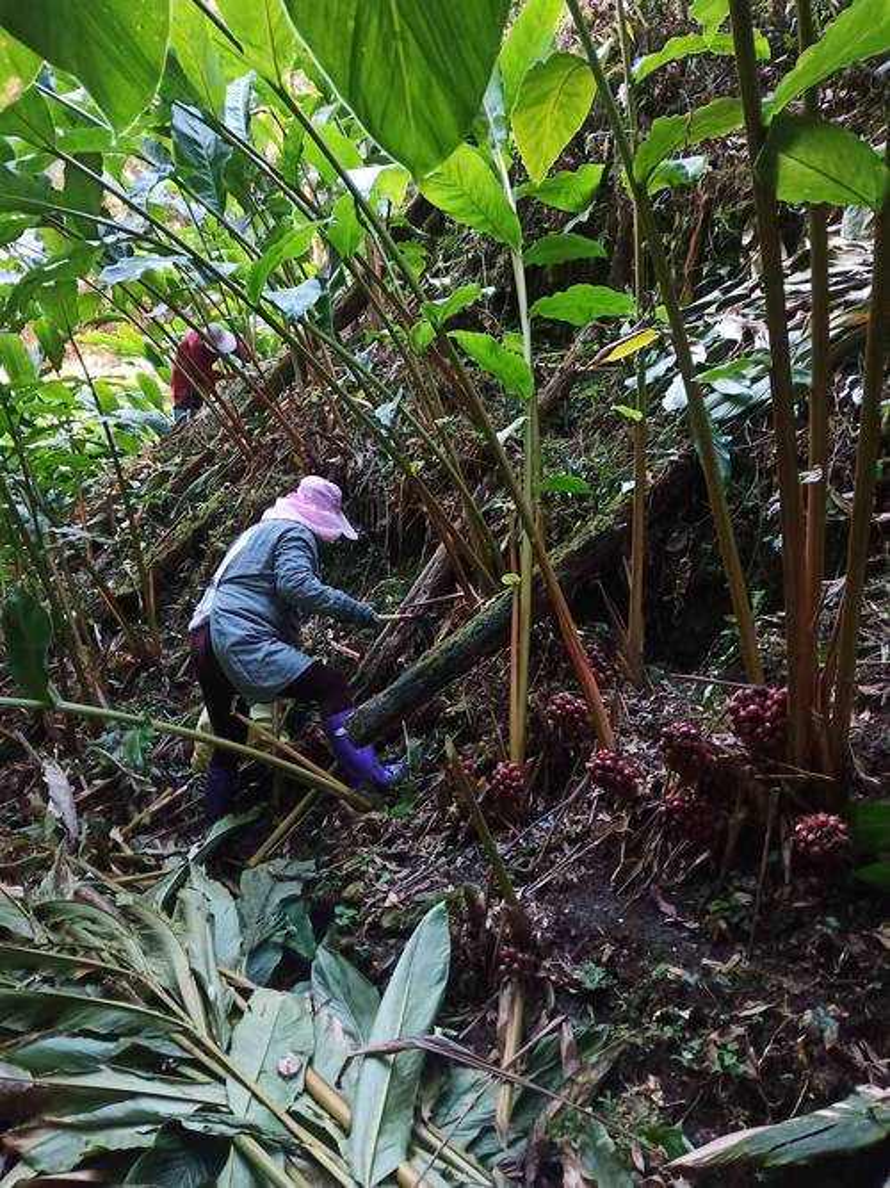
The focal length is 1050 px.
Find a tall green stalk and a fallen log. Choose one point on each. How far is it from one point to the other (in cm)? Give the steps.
Tall green stalk: pixel (533, 501), depth ≈ 370.5 cm
Fallen log: pixel (499, 610), depth ≈ 376.9 cm
Difference in the image plane ≈ 40.0 cm
Depth difference = 376.9 - 370.5 = 6.4 cm
Total distance = √(difference in the image plane² + depth difference²) = √(40.0² + 6.4²) = 40.5 cm
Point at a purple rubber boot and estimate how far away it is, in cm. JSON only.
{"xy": [358, 756], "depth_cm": 398.1}
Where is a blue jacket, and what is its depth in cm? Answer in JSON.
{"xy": [273, 608], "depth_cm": 455.4}
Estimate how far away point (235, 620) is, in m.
4.411
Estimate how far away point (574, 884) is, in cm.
311.0
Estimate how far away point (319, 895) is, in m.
3.462
